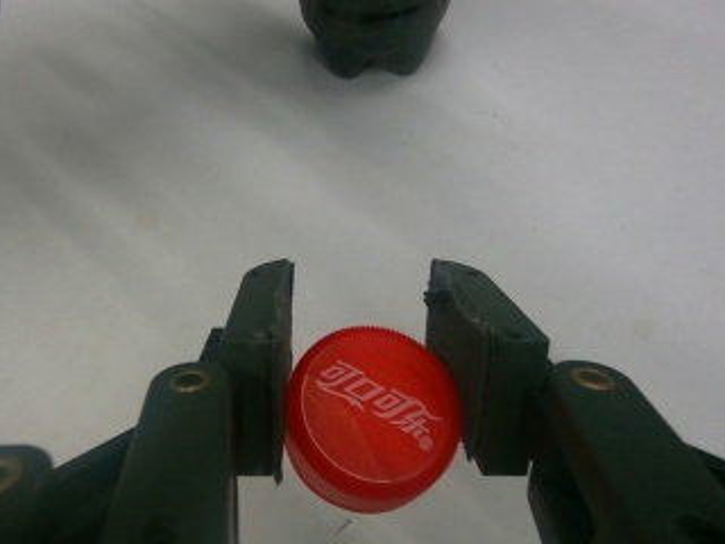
Prompt: How far off is the red cap near (372, 415) from whoever took this picture?
a: 12.8 cm b: 3.7 cm c: 6.9 cm d: 23.7 cm
Response: c

Prompt: Ignore everything else; how wide is the red cap near (372, 415)?
Response: 2.5 cm

